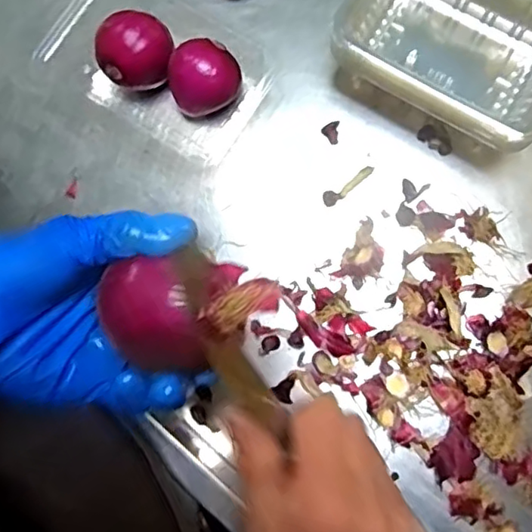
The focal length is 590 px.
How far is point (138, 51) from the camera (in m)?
0.482
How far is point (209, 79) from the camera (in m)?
0.479
